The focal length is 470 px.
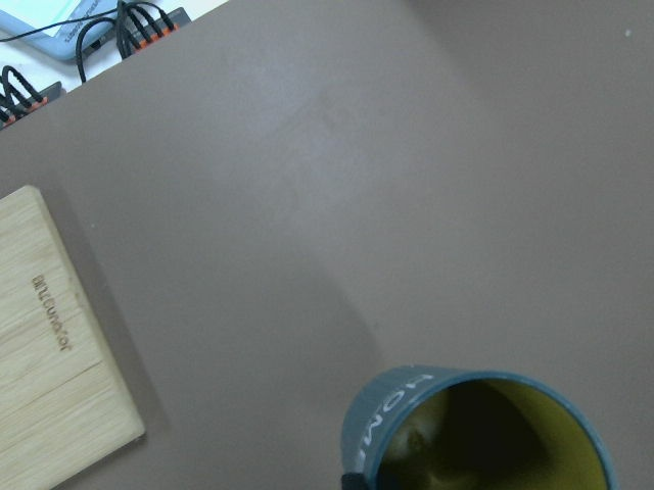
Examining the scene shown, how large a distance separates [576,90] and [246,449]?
1.326 ft

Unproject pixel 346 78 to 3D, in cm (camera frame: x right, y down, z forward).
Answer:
(1.7, -15.1, 43.1)

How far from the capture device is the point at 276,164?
416mm

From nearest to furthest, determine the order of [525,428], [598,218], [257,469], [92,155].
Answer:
[525,428], [257,469], [598,218], [92,155]

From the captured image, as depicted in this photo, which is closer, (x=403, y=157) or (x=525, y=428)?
(x=525, y=428)

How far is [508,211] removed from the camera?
0.387m

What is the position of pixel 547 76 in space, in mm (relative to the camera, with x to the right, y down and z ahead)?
(192, -147, 414)

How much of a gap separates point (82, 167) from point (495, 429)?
0.397 metres

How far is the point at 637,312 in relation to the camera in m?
0.360

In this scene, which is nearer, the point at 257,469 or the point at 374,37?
the point at 257,469

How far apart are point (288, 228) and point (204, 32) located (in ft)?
0.712

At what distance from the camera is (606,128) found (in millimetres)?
398

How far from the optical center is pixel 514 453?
0.230m

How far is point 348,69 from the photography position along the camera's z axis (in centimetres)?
43.2

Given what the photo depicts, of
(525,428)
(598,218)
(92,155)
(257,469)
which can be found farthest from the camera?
(92,155)

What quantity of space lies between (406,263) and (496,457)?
6.88 inches

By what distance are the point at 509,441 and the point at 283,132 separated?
0.302 meters

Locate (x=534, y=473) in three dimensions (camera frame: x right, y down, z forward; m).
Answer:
(0.095, 0.106, 0.217)

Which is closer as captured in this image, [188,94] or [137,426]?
[137,426]

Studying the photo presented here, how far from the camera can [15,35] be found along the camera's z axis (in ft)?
1.852

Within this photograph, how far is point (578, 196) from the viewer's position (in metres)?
0.386

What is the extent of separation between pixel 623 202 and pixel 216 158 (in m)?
0.344

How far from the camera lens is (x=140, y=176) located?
42.3cm
